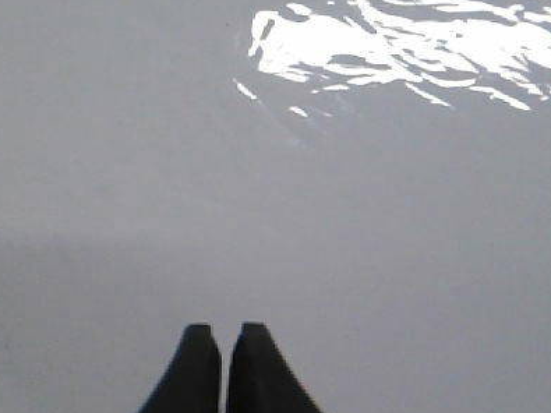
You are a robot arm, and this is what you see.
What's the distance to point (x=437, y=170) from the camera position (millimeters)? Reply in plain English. The z-distance from the camera to point (x=437, y=170) is 206 millimetres.
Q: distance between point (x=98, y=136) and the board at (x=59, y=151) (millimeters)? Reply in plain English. The actual distance between point (x=98, y=136) and the board at (x=59, y=151) is close to 11 millimetres.
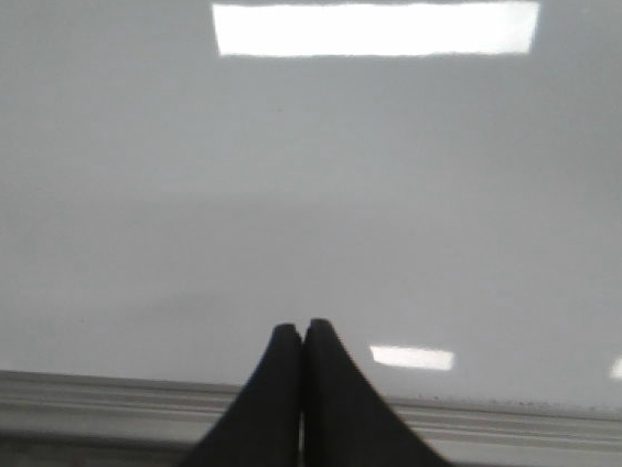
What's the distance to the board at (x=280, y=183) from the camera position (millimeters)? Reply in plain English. The z-distance from the camera to the board at (x=280, y=183) is 189 millimetres.
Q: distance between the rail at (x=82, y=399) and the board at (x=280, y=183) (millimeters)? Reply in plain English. The actual distance between the rail at (x=82, y=399) and the board at (x=280, y=183) is close to 98 millimetres.
